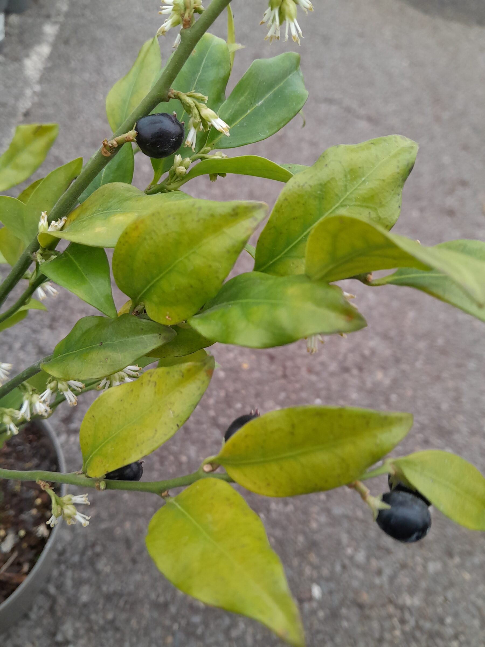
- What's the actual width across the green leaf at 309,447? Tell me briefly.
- 1.4 cm wide.
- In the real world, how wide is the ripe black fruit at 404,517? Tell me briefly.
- About 0.9 cm.
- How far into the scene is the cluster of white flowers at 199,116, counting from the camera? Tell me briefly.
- 11.8 cm from the camera.
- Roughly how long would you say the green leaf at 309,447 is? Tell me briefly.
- Probably 3.2 cm.
